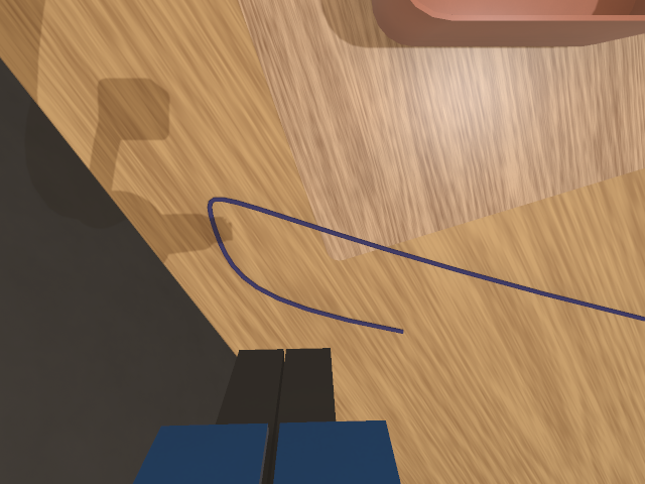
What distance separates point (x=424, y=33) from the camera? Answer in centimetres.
21.9
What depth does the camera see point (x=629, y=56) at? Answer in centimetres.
26.5
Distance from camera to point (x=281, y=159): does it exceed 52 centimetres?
no
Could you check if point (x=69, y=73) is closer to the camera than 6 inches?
no
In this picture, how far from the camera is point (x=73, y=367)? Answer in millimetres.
402
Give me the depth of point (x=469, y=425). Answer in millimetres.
372
